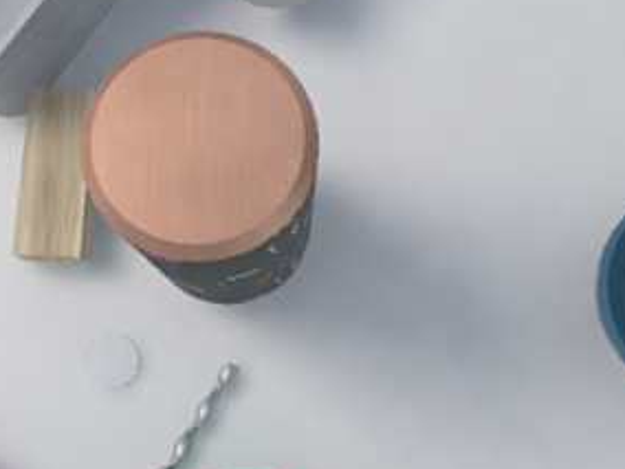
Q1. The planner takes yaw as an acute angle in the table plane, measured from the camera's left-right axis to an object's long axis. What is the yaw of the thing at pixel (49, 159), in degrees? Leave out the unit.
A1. 88

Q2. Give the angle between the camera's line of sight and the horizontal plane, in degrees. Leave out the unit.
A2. 80

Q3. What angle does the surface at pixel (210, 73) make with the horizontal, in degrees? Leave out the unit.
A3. 0

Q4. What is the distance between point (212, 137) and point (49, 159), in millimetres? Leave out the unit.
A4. 132

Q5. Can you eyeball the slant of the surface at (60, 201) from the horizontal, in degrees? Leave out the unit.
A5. 0

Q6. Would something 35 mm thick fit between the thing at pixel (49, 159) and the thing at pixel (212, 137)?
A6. no

